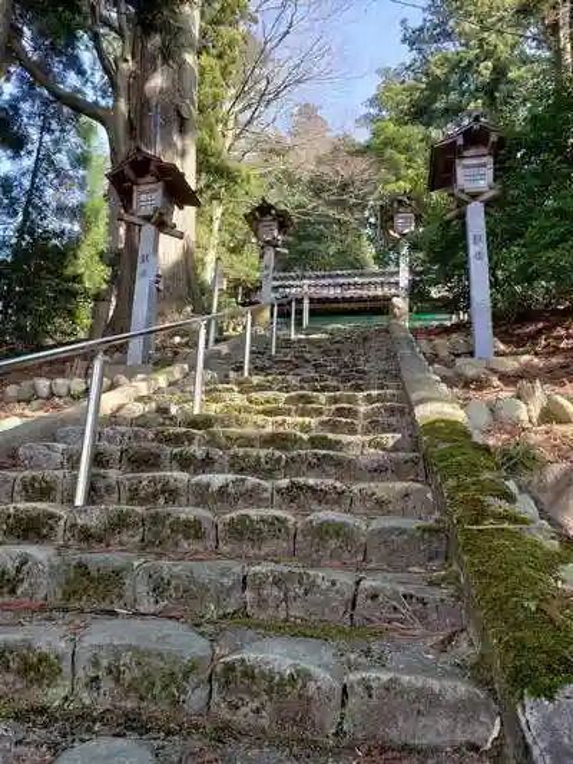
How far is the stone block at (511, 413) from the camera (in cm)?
383.6
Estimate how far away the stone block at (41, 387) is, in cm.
571.1
